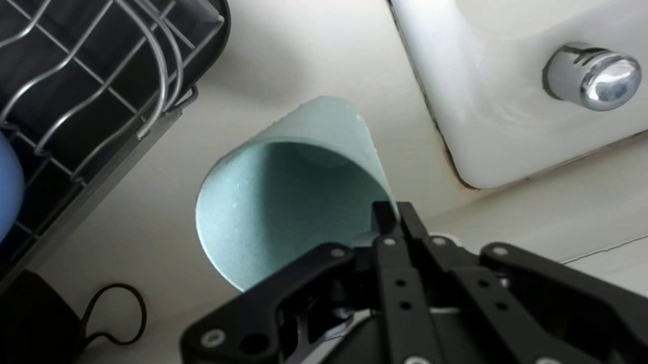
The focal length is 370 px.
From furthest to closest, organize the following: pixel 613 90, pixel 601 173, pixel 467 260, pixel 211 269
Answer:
pixel 211 269 > pixel 601 173 > pixel 613 90 > pixel 467 260

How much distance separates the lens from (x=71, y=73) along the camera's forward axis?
0.938ft

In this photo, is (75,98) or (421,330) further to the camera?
(75,98)

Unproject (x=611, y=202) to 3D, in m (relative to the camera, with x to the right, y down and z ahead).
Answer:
(0.224, 0.015, 0.292)

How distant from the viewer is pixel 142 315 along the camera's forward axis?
17.85 inches

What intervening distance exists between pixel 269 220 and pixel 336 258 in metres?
0.093

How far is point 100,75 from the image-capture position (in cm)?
28.6

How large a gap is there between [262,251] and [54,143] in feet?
0.799

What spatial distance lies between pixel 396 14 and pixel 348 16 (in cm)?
3.9

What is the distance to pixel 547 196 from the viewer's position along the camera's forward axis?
1.073 ft

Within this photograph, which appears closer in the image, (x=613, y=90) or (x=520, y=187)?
(x=613, y=90)

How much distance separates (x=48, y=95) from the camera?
294mm

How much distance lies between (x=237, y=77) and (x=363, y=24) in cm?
11.9

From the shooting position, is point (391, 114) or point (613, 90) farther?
point (391, 114)

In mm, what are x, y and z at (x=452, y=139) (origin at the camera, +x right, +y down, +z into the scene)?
(116, -42, 344)

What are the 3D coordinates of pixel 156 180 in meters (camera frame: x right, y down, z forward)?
(-0.174, -0.004, 0.379)

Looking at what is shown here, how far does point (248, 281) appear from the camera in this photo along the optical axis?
0.169m

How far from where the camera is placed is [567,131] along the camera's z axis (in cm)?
32.9

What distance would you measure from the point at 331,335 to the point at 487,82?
279 millimetres

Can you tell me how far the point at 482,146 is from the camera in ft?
1.122

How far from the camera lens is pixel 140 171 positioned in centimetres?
37.5

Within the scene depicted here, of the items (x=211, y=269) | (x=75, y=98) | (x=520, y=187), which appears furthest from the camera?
(x=211, y=269)

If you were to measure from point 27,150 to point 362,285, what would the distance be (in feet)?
1.083
